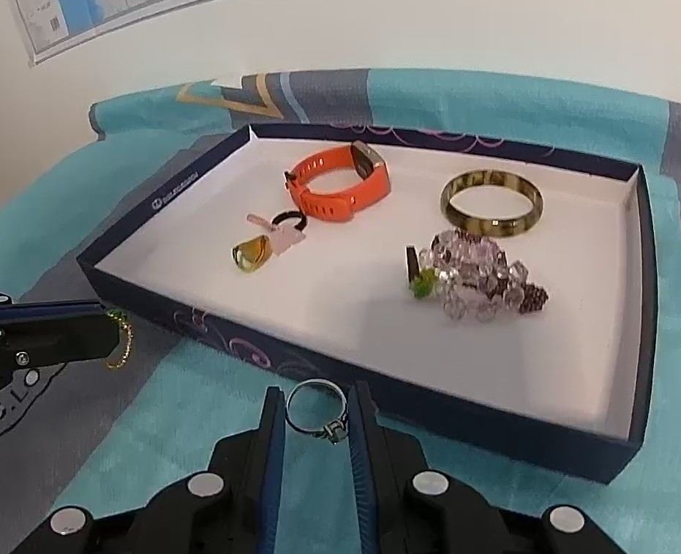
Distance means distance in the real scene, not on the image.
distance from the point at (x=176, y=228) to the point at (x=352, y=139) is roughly 0.141 m
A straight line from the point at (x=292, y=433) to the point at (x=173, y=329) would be 0.093 m long.
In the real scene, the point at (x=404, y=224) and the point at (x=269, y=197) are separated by 0.102 m, point to point.
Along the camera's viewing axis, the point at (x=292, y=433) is 0.170 m out.
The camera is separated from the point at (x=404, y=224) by 0.257 m.
